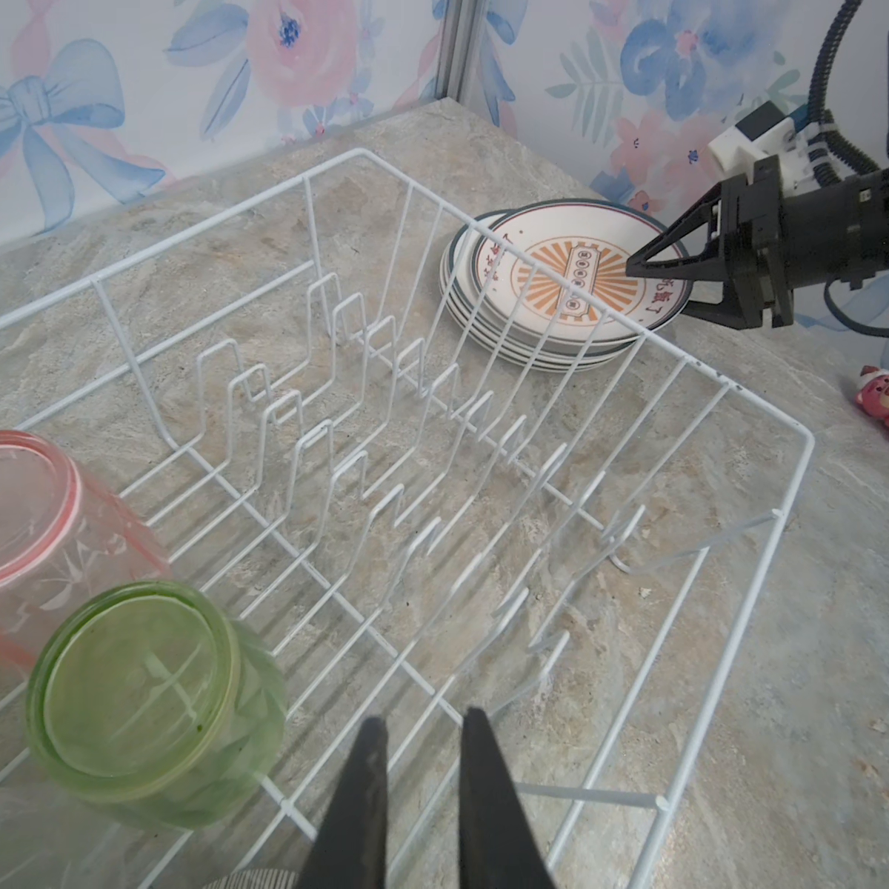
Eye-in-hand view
Would a leftward move of the gripper carry it away from the pink tumbler?
A) No
B) Yes
A)
Is the pink tumbler found to the left or right of the rack at pixel (402, 495) in this wrist-cam image?
A) right
B) left
B)
in terms of distance from the camera, is the rack at pixel (402, 495) farther or closer than the pink tumbler?
A) closer
B) farther
B)
